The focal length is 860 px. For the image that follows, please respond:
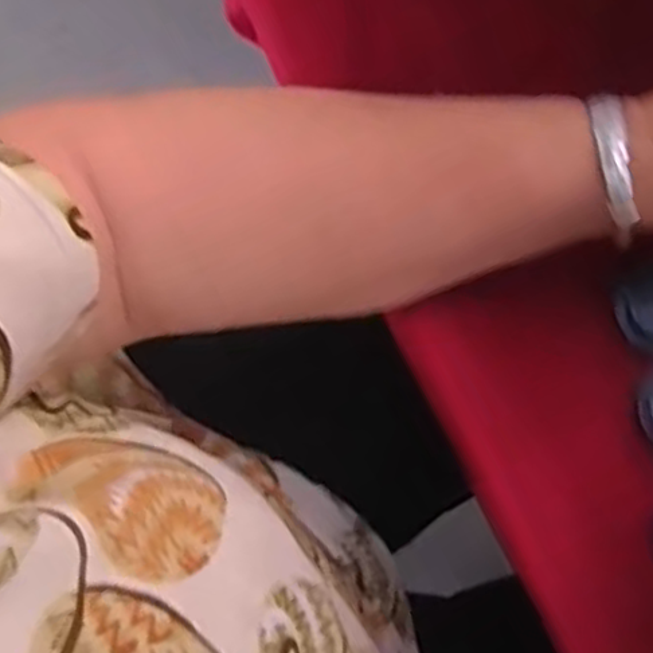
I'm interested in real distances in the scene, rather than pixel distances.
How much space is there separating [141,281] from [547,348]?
0.488 ft

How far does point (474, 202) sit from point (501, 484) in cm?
12.4

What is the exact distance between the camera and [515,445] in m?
0.327

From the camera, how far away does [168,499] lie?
27.4cm

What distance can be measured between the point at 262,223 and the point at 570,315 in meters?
0.122

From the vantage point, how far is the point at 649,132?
24.8cm

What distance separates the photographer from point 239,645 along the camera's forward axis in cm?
26.4

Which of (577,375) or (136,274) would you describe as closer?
(136,274)

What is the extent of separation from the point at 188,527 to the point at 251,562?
0.026m

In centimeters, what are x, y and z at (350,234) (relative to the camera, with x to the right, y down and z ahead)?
(0.8, -3.0, 27.3)

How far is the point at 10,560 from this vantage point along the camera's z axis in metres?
0.221

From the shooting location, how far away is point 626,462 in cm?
30.5

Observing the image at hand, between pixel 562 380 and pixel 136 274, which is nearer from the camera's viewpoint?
pixel 136 274

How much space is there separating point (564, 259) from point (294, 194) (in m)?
0.110

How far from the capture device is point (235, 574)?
10.99 inches

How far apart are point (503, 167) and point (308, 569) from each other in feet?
0.509

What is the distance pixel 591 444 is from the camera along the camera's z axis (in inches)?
12.27

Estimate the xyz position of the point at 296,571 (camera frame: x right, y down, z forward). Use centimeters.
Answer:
(-0.9, 8.3, 29.9)

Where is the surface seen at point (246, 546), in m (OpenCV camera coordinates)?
(-0.025, 0.072, 0.291)

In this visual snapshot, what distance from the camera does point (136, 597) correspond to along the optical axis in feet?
0.828
